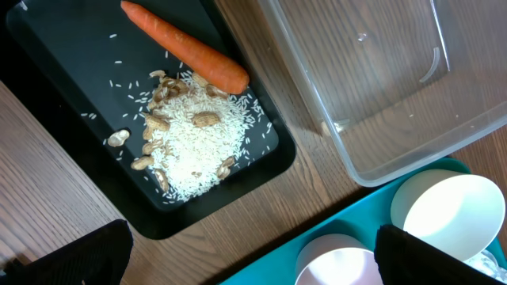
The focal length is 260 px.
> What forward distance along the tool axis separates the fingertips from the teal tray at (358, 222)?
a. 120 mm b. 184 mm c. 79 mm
b
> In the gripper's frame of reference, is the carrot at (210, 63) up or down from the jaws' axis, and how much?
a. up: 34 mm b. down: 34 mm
a
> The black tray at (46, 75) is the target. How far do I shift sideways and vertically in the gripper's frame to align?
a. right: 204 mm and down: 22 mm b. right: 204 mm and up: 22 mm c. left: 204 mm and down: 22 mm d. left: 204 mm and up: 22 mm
d
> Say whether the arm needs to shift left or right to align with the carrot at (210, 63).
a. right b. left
b
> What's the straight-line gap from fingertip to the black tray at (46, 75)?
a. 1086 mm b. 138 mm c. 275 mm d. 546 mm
c
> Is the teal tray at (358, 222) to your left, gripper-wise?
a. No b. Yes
a
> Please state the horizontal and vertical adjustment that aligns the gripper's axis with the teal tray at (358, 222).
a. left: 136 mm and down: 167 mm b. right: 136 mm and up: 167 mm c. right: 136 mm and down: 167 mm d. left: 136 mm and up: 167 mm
c
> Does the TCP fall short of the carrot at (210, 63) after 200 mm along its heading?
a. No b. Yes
a
